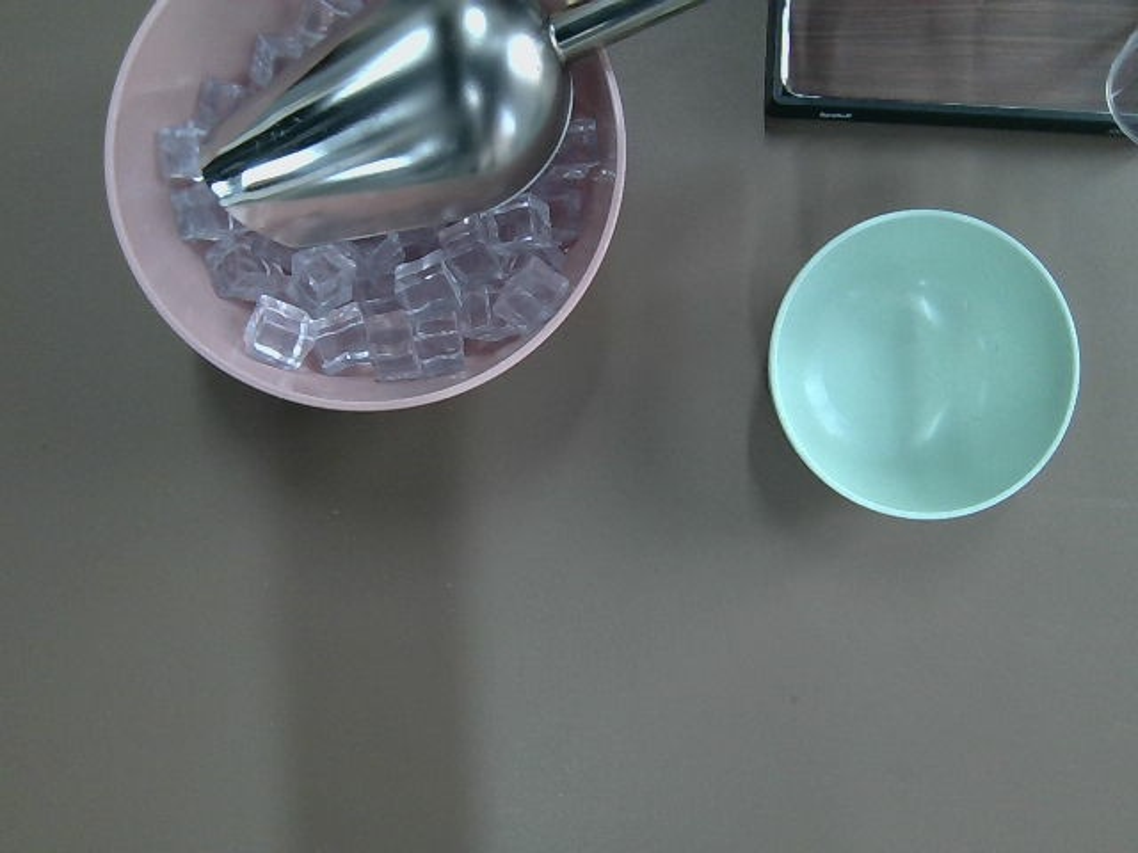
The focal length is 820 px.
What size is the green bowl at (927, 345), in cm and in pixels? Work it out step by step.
Physical size ~ 13.3 cm
Opposite edges: (924, 210), (924, 518)
Size in pixels = 518 - 210 = 308 px
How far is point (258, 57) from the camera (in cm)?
35.4
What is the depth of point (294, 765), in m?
0.40
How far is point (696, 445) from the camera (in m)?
0.41
